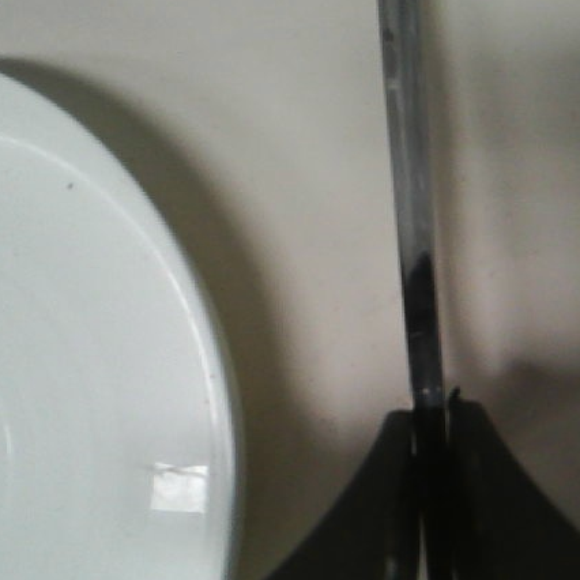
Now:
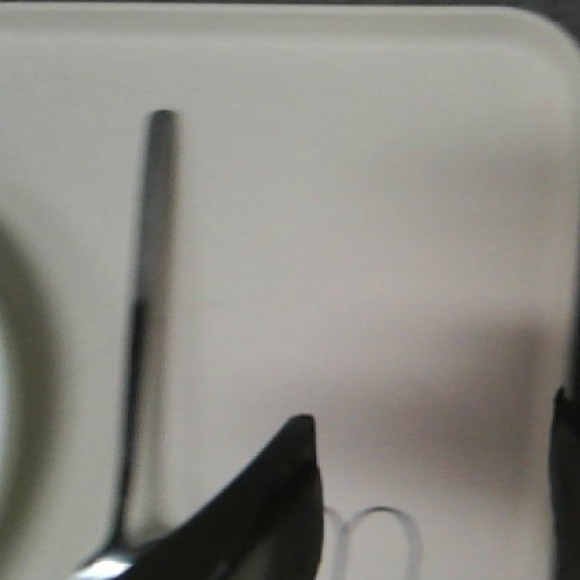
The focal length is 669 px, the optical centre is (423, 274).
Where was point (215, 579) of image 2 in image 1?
on the gripper
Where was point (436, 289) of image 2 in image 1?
out of view
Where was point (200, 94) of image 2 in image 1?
out of view
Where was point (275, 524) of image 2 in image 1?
on the gripper
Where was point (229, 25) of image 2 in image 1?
out of view
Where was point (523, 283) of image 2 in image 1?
out of view
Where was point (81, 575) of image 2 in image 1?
out of view
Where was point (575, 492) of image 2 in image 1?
on the gripper
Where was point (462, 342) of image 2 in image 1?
out of view
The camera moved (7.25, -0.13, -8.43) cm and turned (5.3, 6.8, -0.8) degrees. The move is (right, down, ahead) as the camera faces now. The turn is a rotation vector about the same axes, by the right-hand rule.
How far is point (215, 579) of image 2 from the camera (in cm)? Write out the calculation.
Match in image 1: it moves with the camera, so can't triangulate
Estimated depth ≈ 6.8 cm
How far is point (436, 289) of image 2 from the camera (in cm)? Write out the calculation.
Match in image 1: out of view, so can't triangulate
Estimated depth ≈ 21.5 cm
